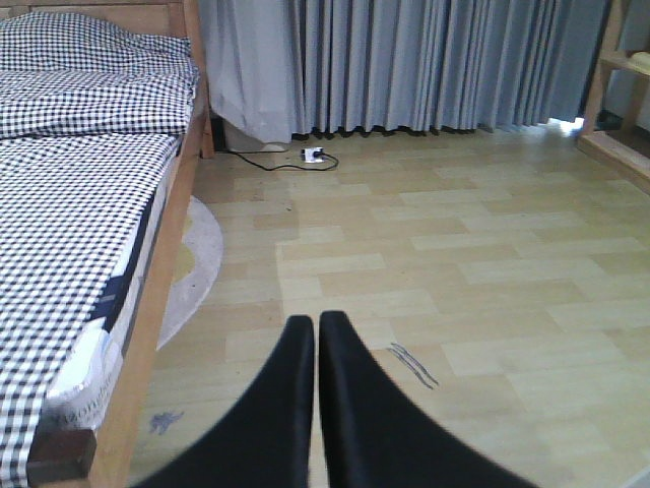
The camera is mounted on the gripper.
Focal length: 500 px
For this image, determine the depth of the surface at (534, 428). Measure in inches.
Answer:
Roughly 47.7 in.
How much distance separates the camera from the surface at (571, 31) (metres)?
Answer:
2.752 m from the camera.
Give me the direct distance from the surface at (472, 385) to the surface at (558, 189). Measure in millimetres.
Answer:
Approximately 1363 mm.
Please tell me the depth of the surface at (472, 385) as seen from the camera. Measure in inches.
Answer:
It's about 52.1 in away.
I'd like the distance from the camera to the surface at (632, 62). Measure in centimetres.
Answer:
Roughly 238.0 cm.
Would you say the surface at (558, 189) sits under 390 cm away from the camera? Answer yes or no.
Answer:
yes
